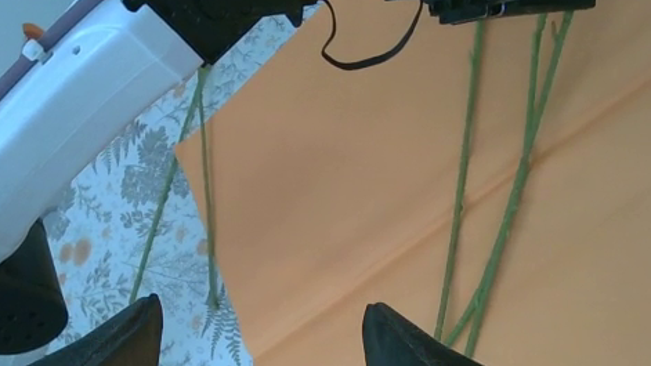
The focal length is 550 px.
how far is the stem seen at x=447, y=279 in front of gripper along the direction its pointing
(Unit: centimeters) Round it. 16 cm
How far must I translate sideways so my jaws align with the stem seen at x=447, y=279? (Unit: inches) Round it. right: 5 in
